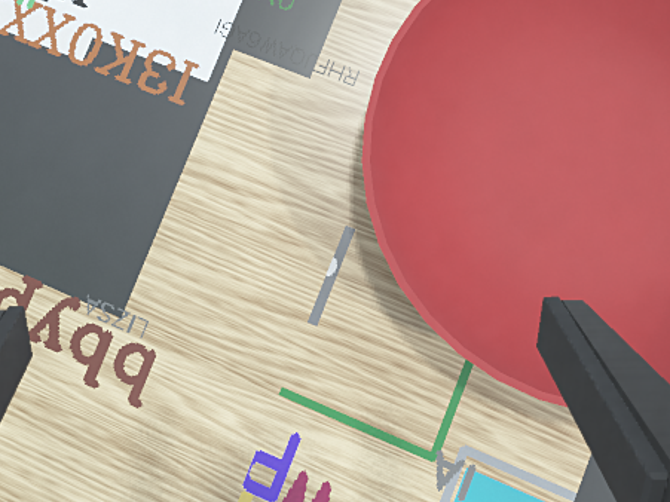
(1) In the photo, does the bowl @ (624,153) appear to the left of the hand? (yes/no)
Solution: no
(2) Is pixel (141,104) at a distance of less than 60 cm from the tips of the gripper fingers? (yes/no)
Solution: yes
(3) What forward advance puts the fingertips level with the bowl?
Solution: approx. 19.3 cm
